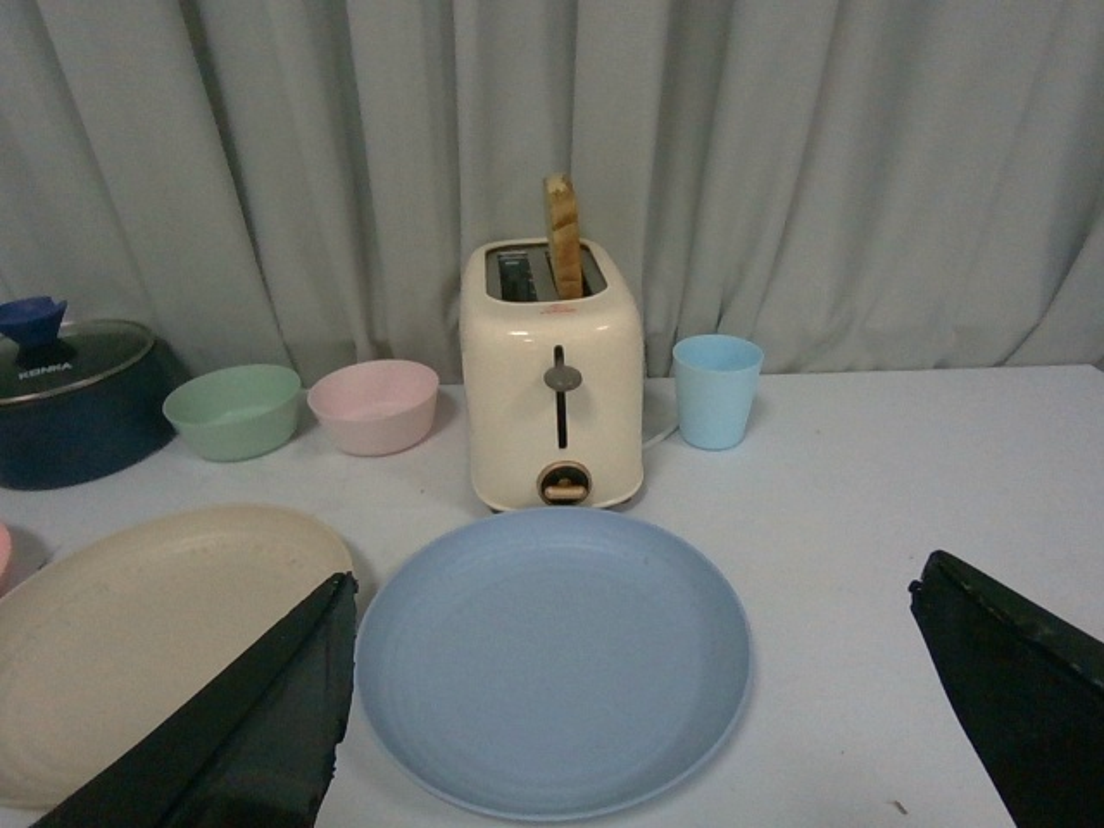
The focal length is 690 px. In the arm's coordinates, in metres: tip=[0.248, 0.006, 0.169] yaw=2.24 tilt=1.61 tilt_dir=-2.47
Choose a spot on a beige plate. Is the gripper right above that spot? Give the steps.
Beige plate: pixel (125, 628)
Spot straight below the gripper: below the image
Offset right in the image: about -0.290 m
Offset up in the image: about 0.243 m
Image right, in the arm's axes = (cos(yaw), sin(yaw)) = (cos(2.24), sin(2.24)) = (-0.620, 0.784)
Image up, in the arm's axes = (-sin(yaw), cos(yaw)) = (-0.784, -0.620)
Move = offset right * image right + offset up * image up = -0.290 * (-0.620, 0.784) + 0.243 * (-0.784, -0.620) = (-0.011, -0.378) m
Goal = tip + move = (0.248, 0.006) + (-0.011, -0.378) = (0.237, -0.372) m
Length of the move = sqrt((-0.011)^2 + (-0.378)^2) = 0.378 m
Lined up (within 0.02 m)? 0.378 >= 0.02, so no
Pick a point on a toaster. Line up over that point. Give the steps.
Toaster: pixel (554, 366)
Spot straight below the gripper: below the image
Offset right in the image: about -0.013 m
Offset up in the image: about 0.342 m
Image right, in the arm's axes = (cos(yaw), sin(yaw)) = (cos(2.24), sin(2.24)) = (-0.620, 0.784)
Image up, in the arm's axes = (-sin(yaw), cos(yaw)) = (-0.784, -0.620)
Move = offset right * image right + offset up * image up = -0.013 * (-0.620, 0.784) + 0.342 * (-0.784, -0.620) = (-0.260, -0.222) m
Goal = tip + move = (0.248, 0.006) + (-0.260, -0.222) = (-0.012, -0.216) m
Length of the move = sqrt((-0.260)^2 + (-0.222)^2) = 0.342 m
Lined up already (within 0.02 m)? 0.342 >= 0.02, so no
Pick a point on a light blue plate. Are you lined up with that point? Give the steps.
Light blue plate: pixel (554, 659)
Spot straight below the gripper: below the image
Offset right in the image: about -0.017 m
Offset up in the image: about 0.216 m
Image right, in the arm's axes = (cos(yaw), sin(yaw)) = (cos(2.24), sin(2.24)) = (-0.620, 0.784)
Image up, in the arm's axes = (-sin(yaw), cos(yaw)) = (-0.784, -0.620)
Move = offset right * image right + offset up * image up = -0.017 * (-0.620, 0.784) + 0.216 * (-0.784, -0.620) = (-0.159, -0.147) m
Goal = tip + move = (0.248, 0.006) + (-0.159, -0.147) = (0.089, -0.141) m
Length of the move = sqrt((-0.159)^2 + (-0.147)^2) = 0.217 m
Lined up (within 0.02 m)? 0.217 >= 0.02, so no
